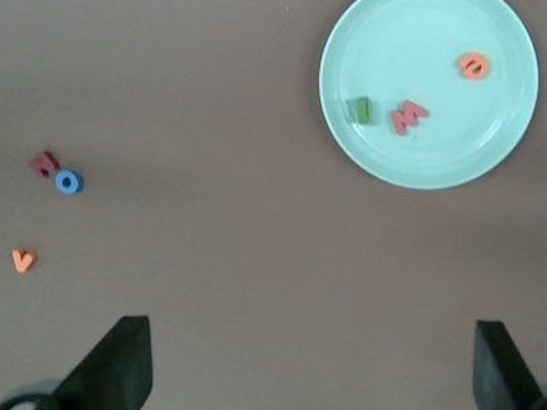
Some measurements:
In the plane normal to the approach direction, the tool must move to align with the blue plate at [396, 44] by 54mm right and 99mm up.
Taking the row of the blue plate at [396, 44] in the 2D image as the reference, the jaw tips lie below it.
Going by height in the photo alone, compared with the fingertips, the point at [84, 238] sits higher.
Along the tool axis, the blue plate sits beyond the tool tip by 368mm.
